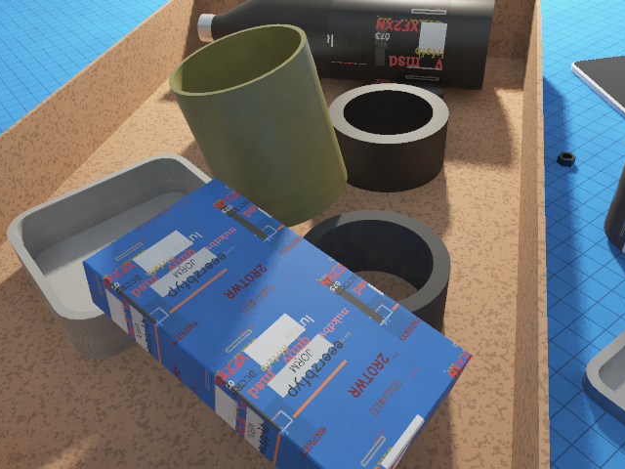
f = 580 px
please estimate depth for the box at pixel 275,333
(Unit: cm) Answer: 27.1 cm
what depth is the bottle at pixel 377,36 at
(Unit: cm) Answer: 56.6 cm
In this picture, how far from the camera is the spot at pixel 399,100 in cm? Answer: 52.5 cm
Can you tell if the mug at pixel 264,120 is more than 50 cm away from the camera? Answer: Nope
